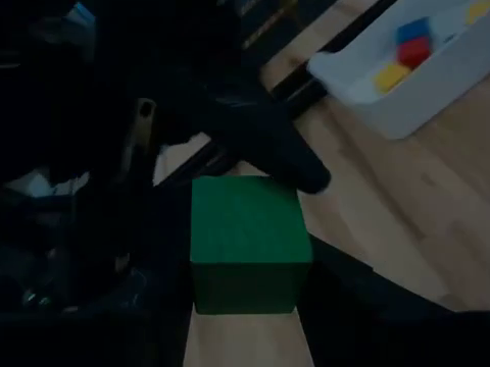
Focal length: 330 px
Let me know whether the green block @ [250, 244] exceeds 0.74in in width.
Yes.

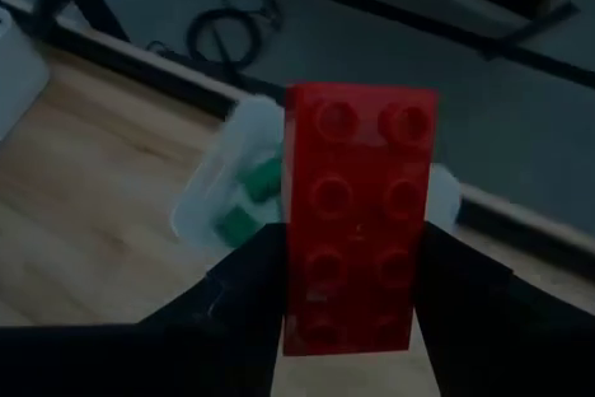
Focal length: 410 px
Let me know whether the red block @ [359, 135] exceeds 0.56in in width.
Yes.

